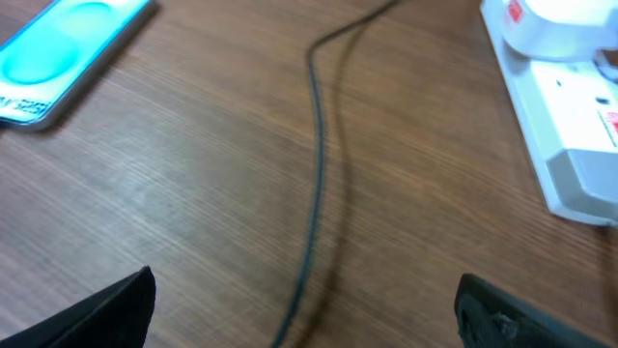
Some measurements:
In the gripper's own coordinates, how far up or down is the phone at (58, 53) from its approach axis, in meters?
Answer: 0.058 meters up
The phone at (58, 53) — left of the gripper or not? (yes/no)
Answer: yes
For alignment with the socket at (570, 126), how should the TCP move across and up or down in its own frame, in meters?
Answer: 0.149 meters to the right, 0.022 meters up
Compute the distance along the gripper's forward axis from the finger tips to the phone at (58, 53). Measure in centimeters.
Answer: 14.9 centimeters
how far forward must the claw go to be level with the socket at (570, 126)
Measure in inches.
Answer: 4.0 inches
